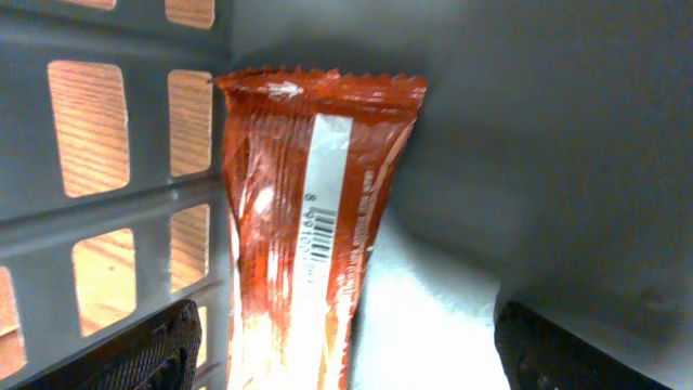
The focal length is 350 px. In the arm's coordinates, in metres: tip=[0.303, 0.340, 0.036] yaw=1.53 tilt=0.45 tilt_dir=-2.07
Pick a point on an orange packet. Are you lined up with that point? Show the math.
Orange packet: pixel (318, 124)
Where the gripper would land: (352, 311)
Gap right in the picture: about -0.009 m
Gap up in the picture: about 0.052 m
Picture right, in the arm's axes = (cos(yaw), sin(yaw)) = (cos(1.53), sin(1.53)) = (0.041, 0.999)
Picture up, in the arm's axes = (-sin(yaw), cos(yaw)) = (-0.999, 0.041)
Move = gap right * picture right + gap up * picture up = -0.009 * (0.041, 0.999) + 0.052 * (-0.999, 0.041) = (-0.052, -0.007) m
Goal = tip + move = (0.303, 0.340) + (-0.052, -0.007) = (0.251, 0.333) m
Length of the move = sqrt((-0.052)^2 + (-0.007)^2) = 0.052 m
Lined up (within 0.02 m)? 0.052 >= 0.02, so no
